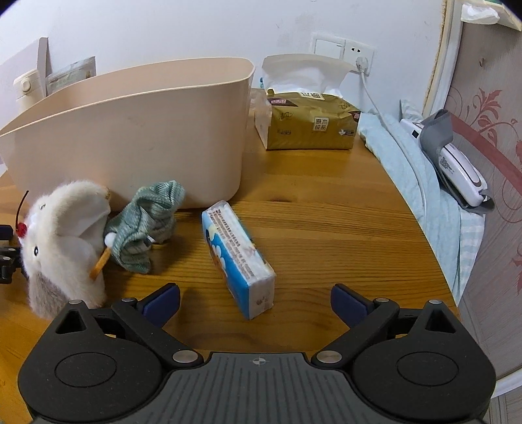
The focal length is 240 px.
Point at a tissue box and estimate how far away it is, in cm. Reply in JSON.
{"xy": [249, 277], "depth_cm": 12.6}
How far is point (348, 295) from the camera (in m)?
0.111
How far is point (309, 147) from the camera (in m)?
0.321
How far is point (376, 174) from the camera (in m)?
0.296
